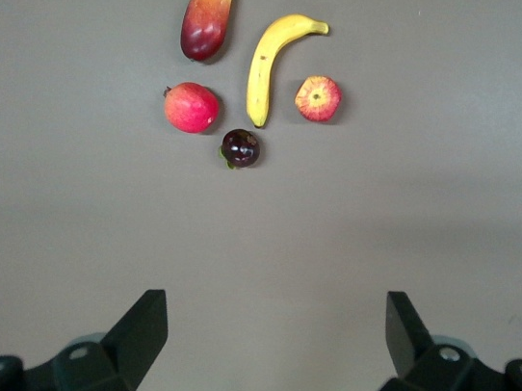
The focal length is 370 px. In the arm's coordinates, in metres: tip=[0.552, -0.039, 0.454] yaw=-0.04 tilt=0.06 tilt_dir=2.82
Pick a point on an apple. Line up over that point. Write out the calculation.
Apple: pixel (319, 95)
Spot straight below the gripper: (311, 187)
Offset right in the image ≈ 0.016 m
Offset up in the image ≈ 0.142 m
Image right, in the arm's axes = (cos(yaw), sin(yaw)) = (cos(-0.04), sin(-0.04)) = (0.999, -0.040)
Image up, in the arm's axes = (-sin(yaw), cos(yaw)) = (0.040, 0.999)
Move = offset right * image right + offset up * image up = 0.016 * (0.999, -0.040) + 0.142 * (0.040, 0.999) = (0.022, 0.141) m
Goal = tip + move = (0.552, -0.039) + (0.022, 0.141) = (0.574, 0.102) m
Length of the move = sqrt(0.022^2 + 0.141^2) = 0.143 m
Lined up to begin with (within 0.02 m)? 0.143 >= 0.02, so no
